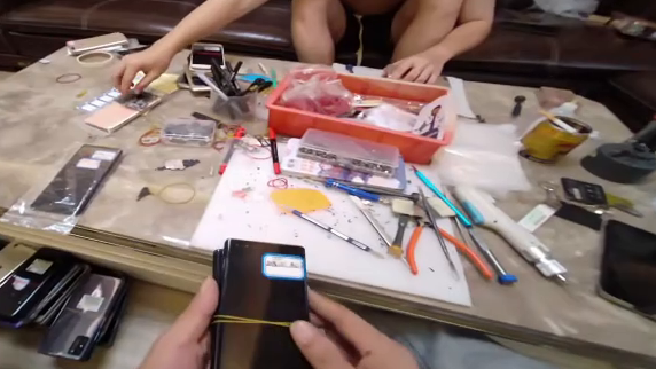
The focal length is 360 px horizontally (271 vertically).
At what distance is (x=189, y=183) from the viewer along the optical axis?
0.524 metres

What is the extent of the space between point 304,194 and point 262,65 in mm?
512

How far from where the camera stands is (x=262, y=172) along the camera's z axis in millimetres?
555

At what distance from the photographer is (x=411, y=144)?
24.74 inches

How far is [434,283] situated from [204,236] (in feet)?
0.920

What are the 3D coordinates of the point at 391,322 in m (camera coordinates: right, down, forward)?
(0.071, 0.239, 0.571)

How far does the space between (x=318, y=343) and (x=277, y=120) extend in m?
0.438

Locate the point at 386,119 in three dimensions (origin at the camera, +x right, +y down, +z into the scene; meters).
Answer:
(0.099, -0.162, 0.704)

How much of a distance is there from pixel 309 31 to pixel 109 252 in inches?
32.28

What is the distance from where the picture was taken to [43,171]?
473 millimetres

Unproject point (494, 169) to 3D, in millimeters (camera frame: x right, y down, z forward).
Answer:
(242, -38, 659)

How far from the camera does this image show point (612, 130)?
35.98 inches

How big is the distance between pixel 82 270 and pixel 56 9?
1.283 metres

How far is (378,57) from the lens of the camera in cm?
114.5

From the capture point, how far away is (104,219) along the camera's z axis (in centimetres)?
44.8

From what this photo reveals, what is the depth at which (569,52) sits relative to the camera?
4.114ft

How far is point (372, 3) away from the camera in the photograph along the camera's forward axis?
3.079 ft
